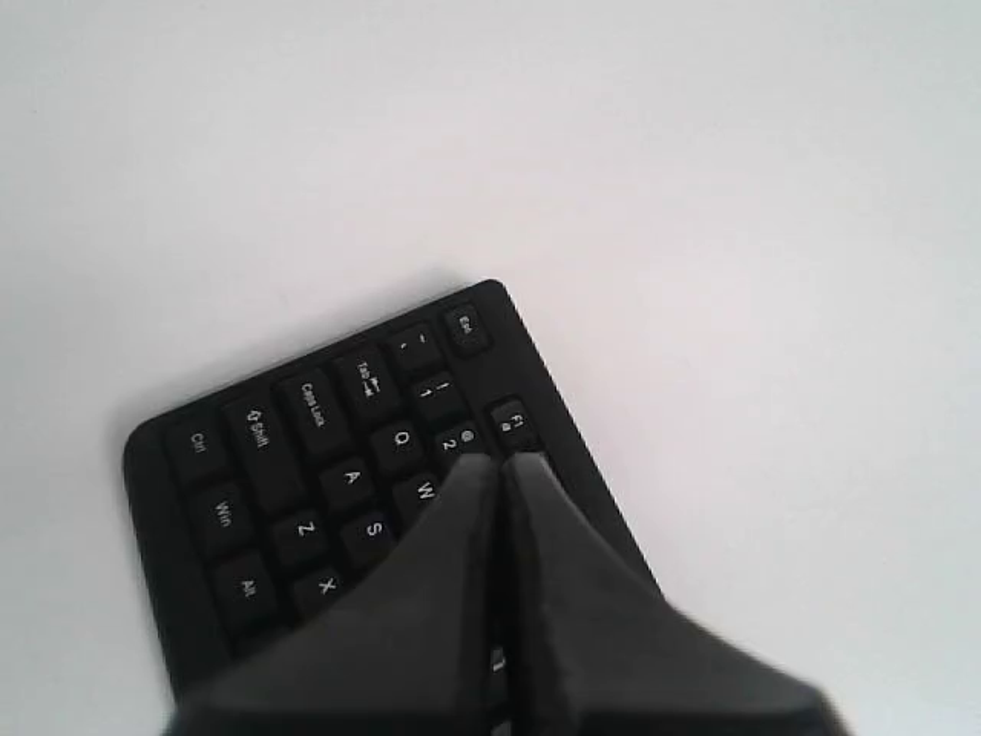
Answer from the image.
Seen from the wrist camera, the keyboard at (273,489) is offset from the fingertips by 2.7 in left.
For the fingertips to be even with the keyboard at (273,489), the arm must advance 4.2 in.
